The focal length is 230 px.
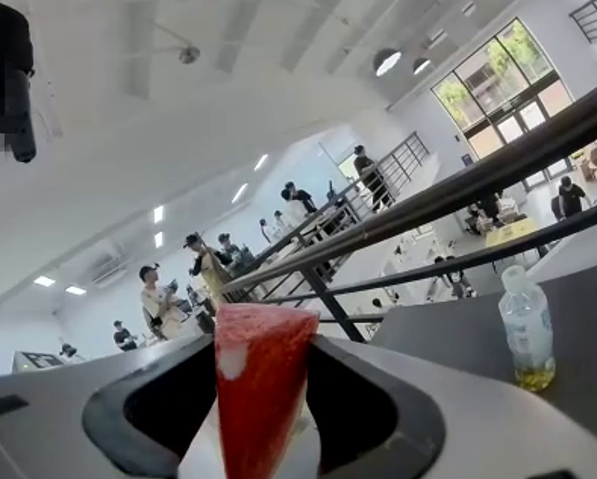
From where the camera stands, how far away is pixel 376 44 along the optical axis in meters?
4.242

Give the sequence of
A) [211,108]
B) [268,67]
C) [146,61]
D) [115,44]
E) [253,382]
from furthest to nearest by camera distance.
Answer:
[268,67], [211,108], [146,61], [115,44], [253,382]

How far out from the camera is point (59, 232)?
4.879ft

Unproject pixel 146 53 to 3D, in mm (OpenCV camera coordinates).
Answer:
(-1534, -1965, 1636)

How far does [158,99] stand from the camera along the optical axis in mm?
2340

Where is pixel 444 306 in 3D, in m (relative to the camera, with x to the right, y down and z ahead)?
(0.388, 0.178, 0.560)

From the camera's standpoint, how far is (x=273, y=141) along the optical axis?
3289 millimetres

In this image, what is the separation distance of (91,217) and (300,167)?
16.615ft

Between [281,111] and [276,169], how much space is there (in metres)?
2.638

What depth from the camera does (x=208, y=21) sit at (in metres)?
1.979

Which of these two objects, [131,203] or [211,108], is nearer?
[131,203]

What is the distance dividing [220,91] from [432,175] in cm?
542.1

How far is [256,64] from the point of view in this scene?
3.213 metres

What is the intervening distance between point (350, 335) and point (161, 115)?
3114 millimetres

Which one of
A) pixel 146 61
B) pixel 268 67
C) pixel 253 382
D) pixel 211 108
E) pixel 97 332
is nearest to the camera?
pixel 253 382

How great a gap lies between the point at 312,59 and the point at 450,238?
6.061 metres

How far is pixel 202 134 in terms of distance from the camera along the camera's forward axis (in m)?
2.625

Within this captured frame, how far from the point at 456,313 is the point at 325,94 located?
199.74 inches

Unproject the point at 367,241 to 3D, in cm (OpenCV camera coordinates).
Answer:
(23.0, 0.8, 76.3)

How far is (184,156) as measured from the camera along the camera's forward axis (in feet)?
7.918

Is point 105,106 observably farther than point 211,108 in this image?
No

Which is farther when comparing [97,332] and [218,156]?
[97,332]

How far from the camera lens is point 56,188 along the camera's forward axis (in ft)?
4.977
